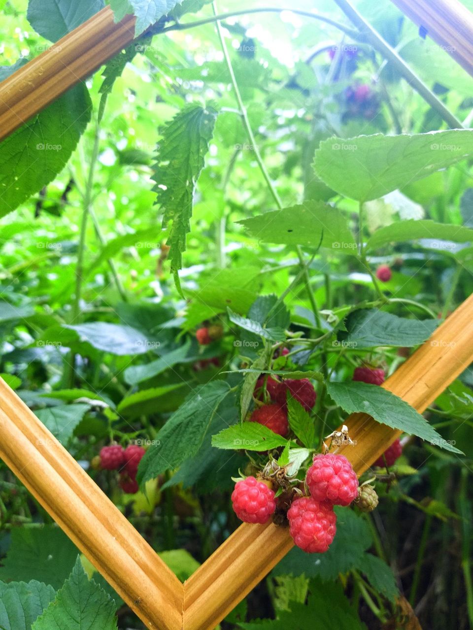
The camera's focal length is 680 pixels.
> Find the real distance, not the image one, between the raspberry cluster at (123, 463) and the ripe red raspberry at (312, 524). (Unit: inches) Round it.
6 in.
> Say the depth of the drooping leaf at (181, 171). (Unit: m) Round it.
0.30 m.
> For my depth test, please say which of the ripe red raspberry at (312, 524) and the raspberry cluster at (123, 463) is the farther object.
The raspberry cluster.
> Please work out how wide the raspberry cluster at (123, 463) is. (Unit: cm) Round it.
3 cm.
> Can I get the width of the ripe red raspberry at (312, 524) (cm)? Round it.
2 cm.
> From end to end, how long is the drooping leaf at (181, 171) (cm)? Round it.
8 cm.
